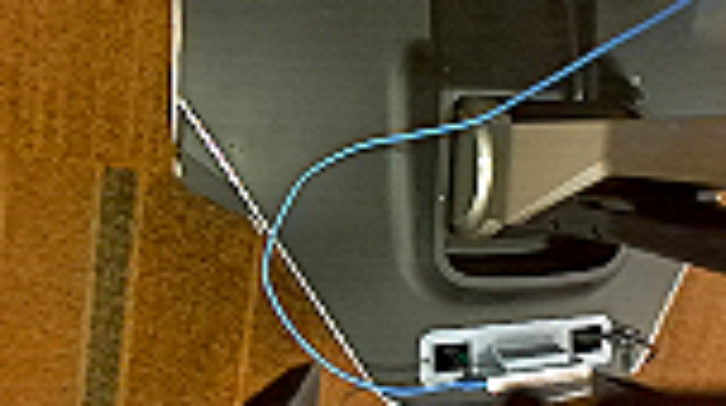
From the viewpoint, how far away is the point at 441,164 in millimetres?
380

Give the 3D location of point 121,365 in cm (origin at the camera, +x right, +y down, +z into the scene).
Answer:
(-36.8, 24.9, 67.9)

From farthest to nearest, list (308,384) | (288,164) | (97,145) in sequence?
(97,145) → (288,164) → (308,384)

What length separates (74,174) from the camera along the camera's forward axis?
62.9 cm

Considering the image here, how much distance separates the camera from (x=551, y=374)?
439 mm

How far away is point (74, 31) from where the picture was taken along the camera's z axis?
60.6 cm

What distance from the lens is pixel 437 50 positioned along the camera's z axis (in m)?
0.409

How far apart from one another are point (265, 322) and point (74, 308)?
276mm

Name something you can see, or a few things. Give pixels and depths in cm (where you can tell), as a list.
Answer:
- wooden floor (74, 212): 63.6 cm
- blue cable (374, 145)

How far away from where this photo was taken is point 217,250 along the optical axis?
0.683m

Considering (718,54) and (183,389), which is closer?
(718,54)

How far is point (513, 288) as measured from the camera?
1.438ft

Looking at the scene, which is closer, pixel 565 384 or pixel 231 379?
pixel 565 384

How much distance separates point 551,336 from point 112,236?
1.995 feet

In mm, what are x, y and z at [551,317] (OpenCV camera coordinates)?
(201, 122, 457)

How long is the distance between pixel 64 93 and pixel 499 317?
0.640 m

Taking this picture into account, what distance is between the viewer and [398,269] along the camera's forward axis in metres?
0.415

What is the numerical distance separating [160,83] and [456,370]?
55.4 centimetres
